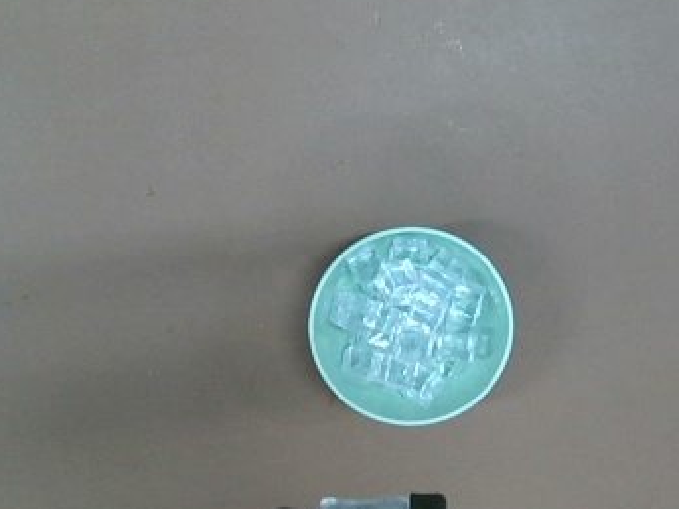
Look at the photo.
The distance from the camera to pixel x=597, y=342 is 545 mm.
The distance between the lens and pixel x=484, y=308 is 508 mm.
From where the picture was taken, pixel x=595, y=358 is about 547 mm away.
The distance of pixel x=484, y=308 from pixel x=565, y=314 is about 75 mm.
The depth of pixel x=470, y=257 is 495 mm.
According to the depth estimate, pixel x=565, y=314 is 543 mm from the camera.
